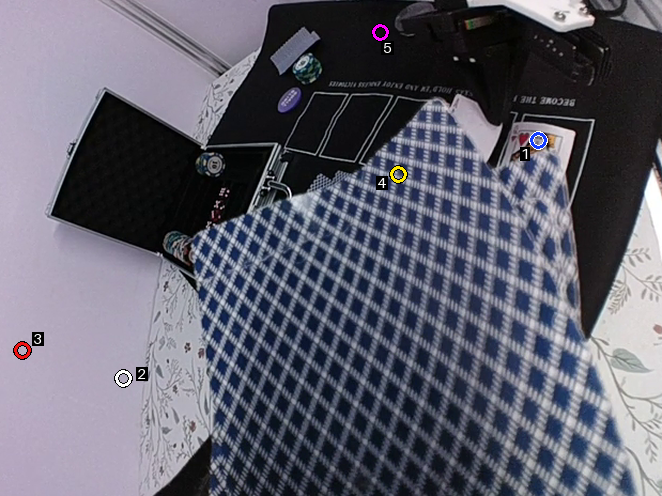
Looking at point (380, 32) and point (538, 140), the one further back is point (380, 32).
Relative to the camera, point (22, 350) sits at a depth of 0.395 metres.
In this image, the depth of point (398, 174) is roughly 0.063 metres.
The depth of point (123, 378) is 0.524 metres.
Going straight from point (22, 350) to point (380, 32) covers 0.699 metres.
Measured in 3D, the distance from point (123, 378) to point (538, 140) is 0.664 metres.
